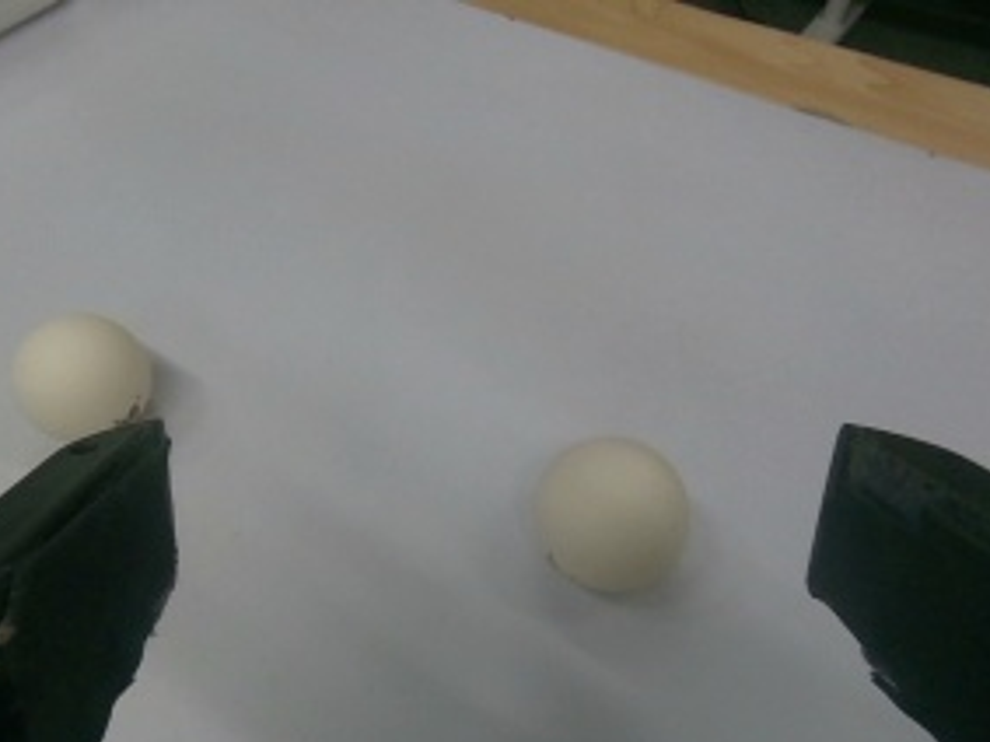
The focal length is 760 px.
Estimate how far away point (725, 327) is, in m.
0.263
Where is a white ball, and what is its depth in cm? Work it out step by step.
Location: (85, 365)
Endpoints: (19, 394), (145, 352)
Apparent span = √((145 − 19)² + (394 − 352)²) = 133 px
True span ≈ 3.7 cm
Depth = focal length × true span ÷ apparent span = 760 × 3.7 ÷ 133 = 21.1 cm
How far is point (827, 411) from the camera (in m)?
0.241
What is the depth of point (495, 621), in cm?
20.7
